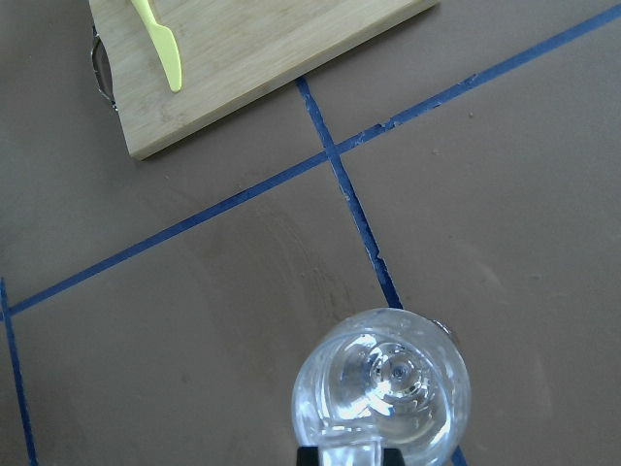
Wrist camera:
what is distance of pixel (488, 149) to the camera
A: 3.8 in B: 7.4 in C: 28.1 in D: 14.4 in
D
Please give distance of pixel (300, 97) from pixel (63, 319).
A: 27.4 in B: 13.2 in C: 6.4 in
B
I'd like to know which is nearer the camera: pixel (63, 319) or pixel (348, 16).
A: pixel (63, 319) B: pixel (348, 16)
B
